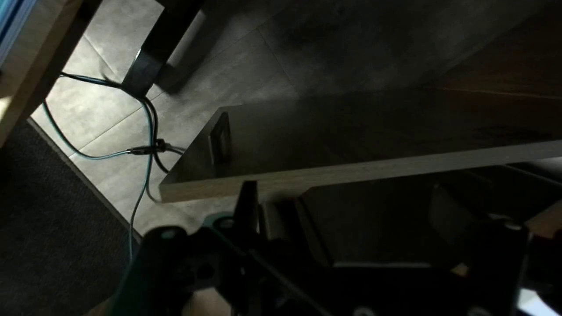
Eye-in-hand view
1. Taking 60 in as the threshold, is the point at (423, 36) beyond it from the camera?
no
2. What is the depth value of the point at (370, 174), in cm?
around 29.6 cm
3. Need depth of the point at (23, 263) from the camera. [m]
around 1.135 m
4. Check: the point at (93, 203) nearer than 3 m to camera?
yes
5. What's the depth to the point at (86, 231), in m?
around 1.138 m
